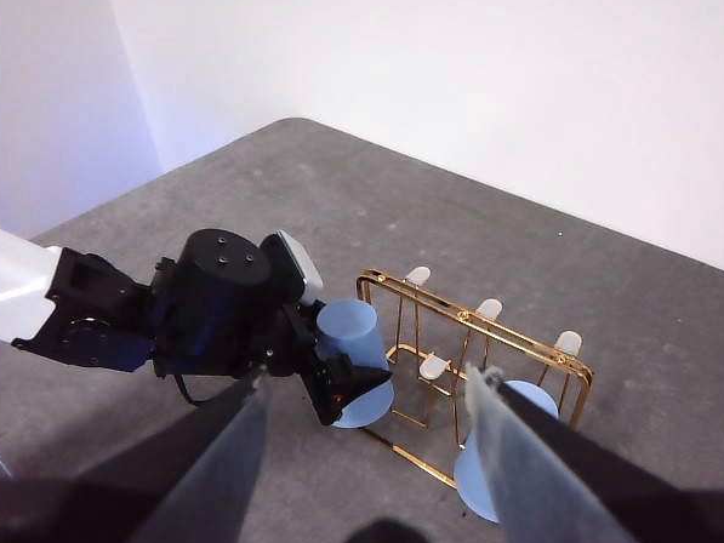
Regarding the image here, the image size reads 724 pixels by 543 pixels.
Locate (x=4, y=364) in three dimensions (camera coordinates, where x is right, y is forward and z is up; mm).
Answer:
(-432, 676, -112)

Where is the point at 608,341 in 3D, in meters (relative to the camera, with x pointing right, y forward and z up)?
(0.304, 0.668, -0.086)

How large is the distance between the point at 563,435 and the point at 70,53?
1.48 m

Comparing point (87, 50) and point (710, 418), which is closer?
point (710, 418)

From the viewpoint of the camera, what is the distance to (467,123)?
2.967ft

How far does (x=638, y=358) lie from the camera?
0.65m

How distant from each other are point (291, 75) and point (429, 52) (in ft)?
1.09

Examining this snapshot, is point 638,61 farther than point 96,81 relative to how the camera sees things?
No

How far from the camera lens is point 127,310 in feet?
1.30

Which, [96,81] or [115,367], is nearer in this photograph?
[115,367]

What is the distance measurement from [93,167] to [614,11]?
1.26m

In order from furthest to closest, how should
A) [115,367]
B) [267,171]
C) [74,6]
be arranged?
[74,6] > [267,171] > [115,367]

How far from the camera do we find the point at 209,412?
102mm

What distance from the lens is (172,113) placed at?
143.8 centimetres

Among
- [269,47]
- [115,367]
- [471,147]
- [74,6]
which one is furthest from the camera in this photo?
[74,6]

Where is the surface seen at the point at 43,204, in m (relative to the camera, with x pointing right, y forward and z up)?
(-0.780, 1.373, 0.165)

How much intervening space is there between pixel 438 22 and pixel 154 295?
651mm

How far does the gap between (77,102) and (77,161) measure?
0.15 metres

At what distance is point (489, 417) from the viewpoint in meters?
0.12

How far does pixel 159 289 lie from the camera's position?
15.51 inches

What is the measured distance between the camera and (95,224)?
2.906ft

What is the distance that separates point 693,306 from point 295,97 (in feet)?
2.67

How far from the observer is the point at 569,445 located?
93 millimetres
